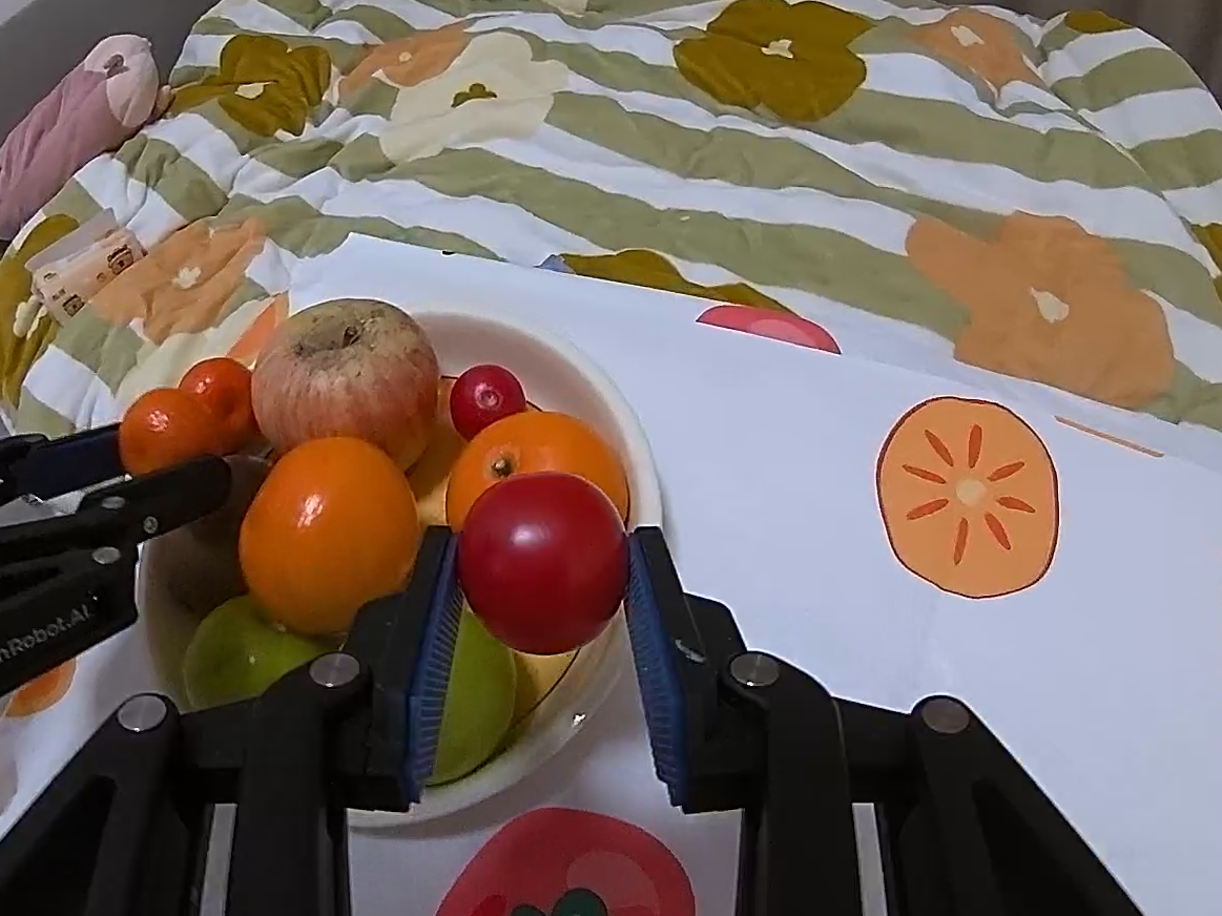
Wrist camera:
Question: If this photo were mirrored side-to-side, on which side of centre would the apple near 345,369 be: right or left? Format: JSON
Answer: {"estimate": "right"}

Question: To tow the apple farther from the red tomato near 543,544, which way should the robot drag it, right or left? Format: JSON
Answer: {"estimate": "left"}

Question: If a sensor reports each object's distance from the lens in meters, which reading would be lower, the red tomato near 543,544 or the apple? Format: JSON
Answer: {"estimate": "the red tomato"}

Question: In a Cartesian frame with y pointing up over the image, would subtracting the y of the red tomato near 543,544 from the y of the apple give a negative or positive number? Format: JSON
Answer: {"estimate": "positive"}

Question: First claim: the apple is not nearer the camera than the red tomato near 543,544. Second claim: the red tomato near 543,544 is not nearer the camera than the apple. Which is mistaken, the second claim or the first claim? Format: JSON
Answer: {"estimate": "the second claim"}

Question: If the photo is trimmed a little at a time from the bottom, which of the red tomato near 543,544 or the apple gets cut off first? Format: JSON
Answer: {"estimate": "the red tomato"}

